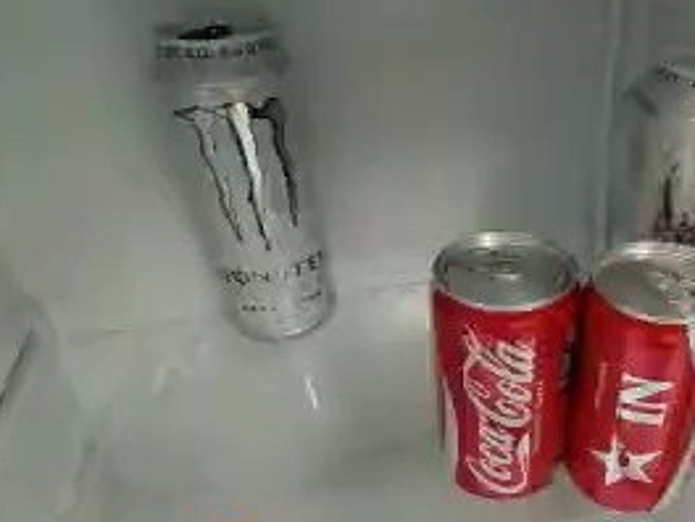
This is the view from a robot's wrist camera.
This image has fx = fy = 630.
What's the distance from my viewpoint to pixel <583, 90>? 40.6 cm
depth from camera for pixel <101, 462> 44.6 cm
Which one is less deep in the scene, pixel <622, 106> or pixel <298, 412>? Pixel <622, 106>
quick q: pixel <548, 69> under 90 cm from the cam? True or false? True
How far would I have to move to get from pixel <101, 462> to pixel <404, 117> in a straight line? 29.8 cm
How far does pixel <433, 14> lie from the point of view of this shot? 38.3 cm
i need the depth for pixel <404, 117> 40.3 cm
